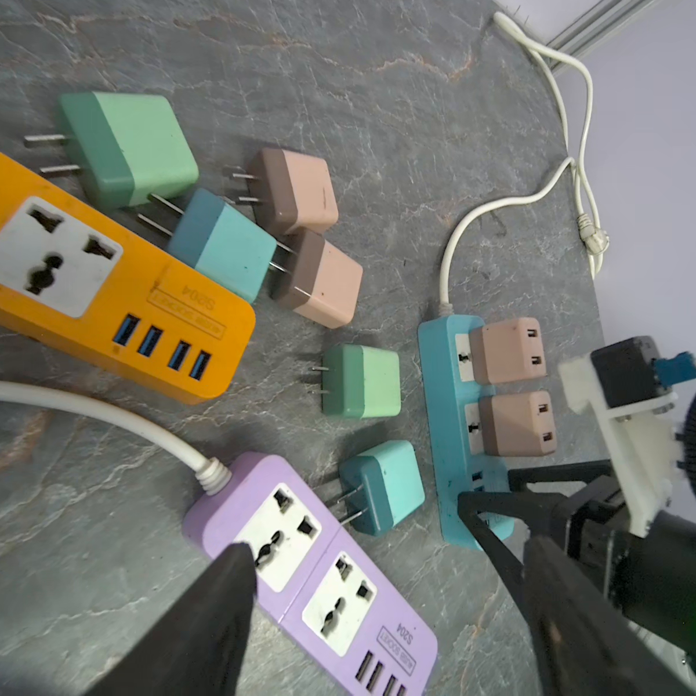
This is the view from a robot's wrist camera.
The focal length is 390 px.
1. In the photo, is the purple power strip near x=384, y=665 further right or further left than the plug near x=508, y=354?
Left
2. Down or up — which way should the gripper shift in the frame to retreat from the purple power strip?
Up
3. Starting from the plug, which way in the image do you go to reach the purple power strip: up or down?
Down
